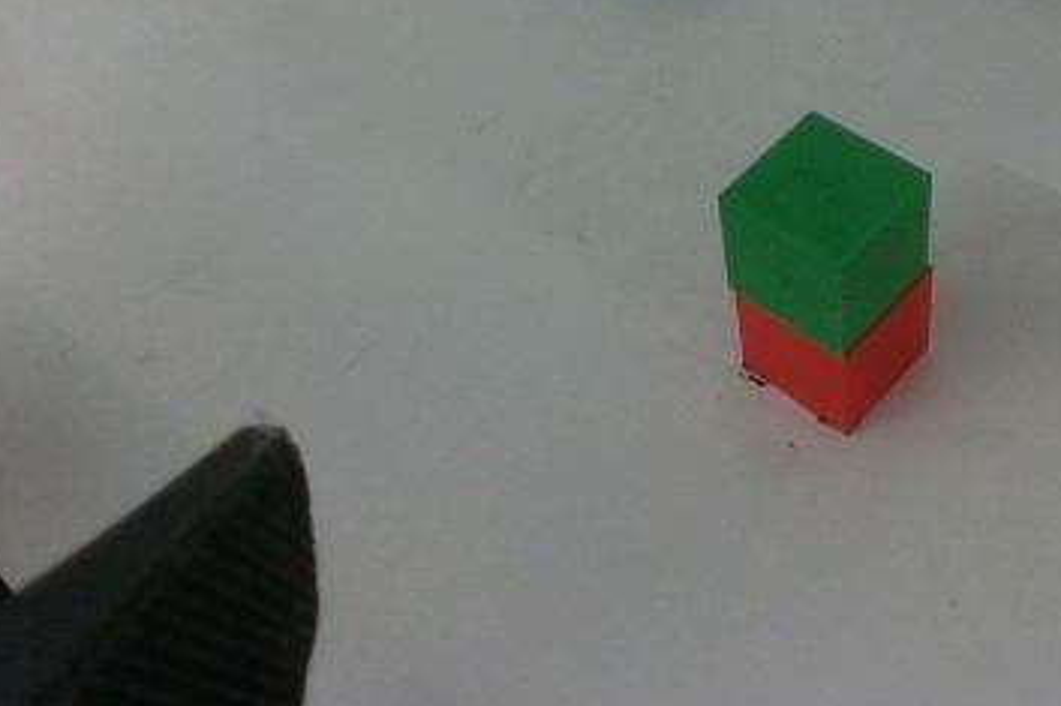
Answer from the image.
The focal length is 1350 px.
Does the green cube at (825, 205) fall inside the right half of the frame?
1. no
2. yes
2
After a horizontal flip (left swapped with right), which half of the image would the green cube at (825, 205) be in, left or right?
1. left
2. right
1
